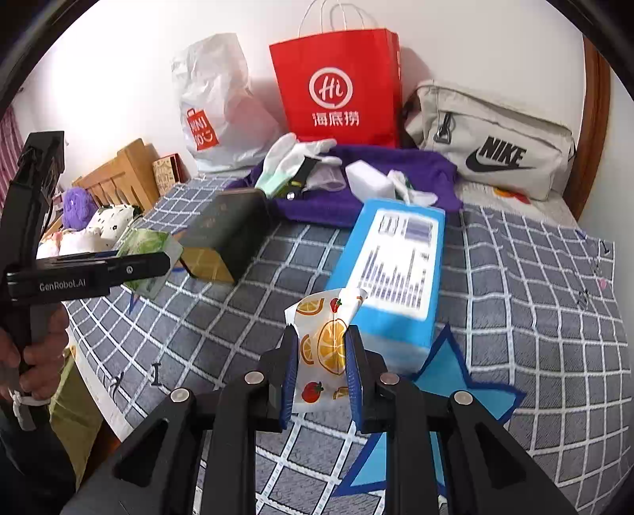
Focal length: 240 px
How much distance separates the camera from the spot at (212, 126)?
0.397 m
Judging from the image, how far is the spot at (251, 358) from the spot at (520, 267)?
0.325 m
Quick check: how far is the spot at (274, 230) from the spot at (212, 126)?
0.291 m
